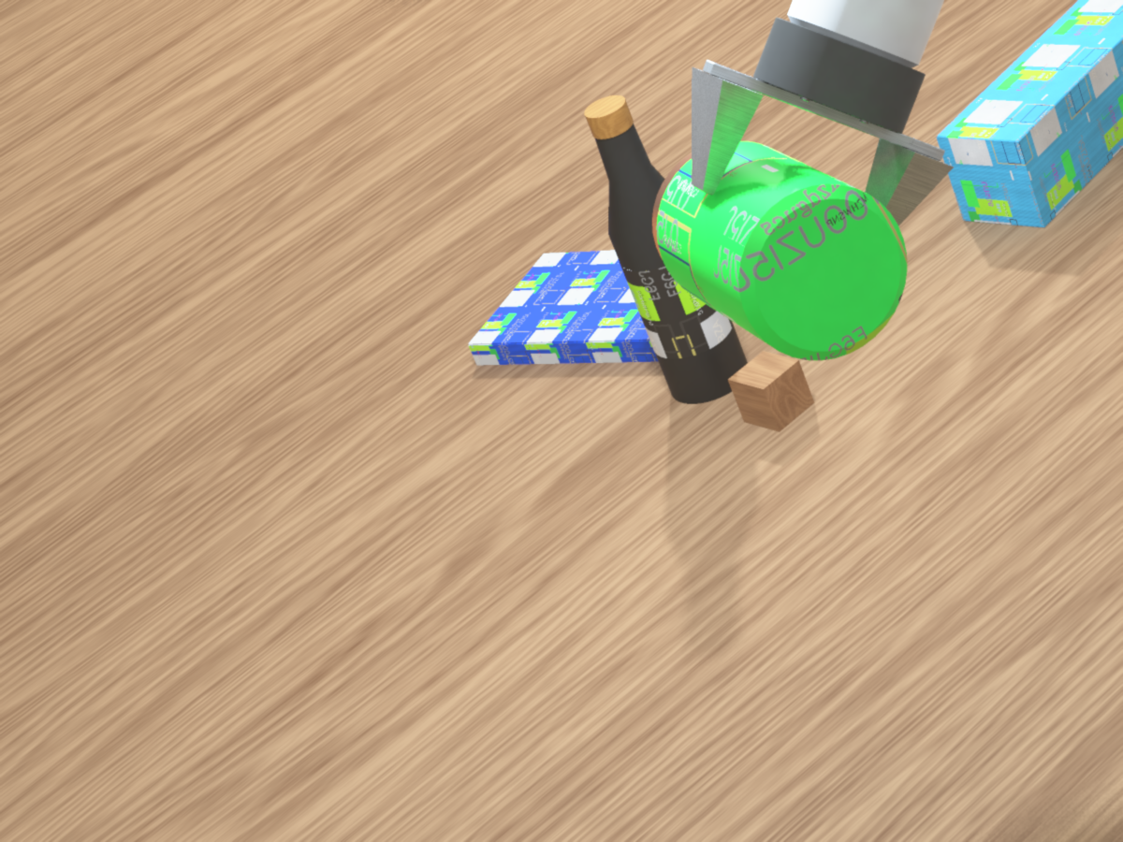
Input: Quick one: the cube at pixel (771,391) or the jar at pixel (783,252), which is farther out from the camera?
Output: the cube
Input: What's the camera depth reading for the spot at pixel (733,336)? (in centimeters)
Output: 208 cm
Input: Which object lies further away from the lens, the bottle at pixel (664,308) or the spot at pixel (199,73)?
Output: the spot at pixel (199,73)
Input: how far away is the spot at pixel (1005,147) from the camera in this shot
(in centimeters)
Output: 210 cm
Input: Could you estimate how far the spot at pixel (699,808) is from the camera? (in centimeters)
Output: 170 cm
